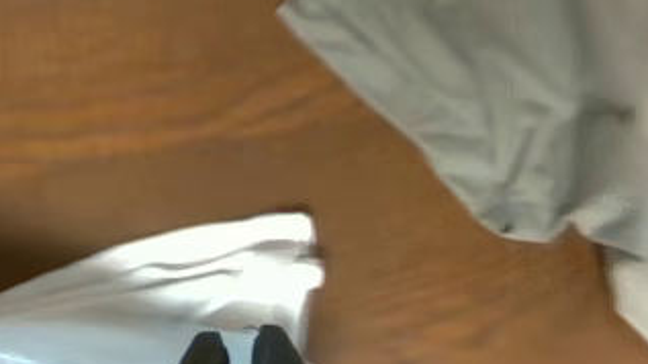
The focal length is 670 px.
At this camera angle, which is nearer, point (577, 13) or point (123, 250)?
point (123, 250)

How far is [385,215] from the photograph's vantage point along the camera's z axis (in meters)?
0.504

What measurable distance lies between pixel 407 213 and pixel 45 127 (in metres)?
0.286

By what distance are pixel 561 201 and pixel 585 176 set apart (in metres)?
0.023

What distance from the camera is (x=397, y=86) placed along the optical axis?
51.9 centimetres

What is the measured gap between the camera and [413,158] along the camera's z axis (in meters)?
0.512

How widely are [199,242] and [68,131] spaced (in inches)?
5.36

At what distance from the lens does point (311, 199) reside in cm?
50.2

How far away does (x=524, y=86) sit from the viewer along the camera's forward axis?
0.513 meters

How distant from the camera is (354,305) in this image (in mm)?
491

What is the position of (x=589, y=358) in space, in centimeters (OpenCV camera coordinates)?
(18.2, 12.1, 49.5)

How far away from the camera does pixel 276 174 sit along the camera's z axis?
19.84 inches

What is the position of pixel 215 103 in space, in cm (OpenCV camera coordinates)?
(-8.5, -6.2, 51.0)

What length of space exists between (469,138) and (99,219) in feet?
0.936

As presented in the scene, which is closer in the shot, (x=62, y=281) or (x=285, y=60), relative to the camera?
(x=62, y=281)

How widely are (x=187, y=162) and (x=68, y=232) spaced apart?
0.104 meters

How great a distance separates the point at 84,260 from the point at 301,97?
0.206 metres

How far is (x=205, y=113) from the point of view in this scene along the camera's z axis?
0.509 m

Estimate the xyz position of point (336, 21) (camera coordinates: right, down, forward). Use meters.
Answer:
(0.009, -0.128, 0.525)

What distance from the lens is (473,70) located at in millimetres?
513
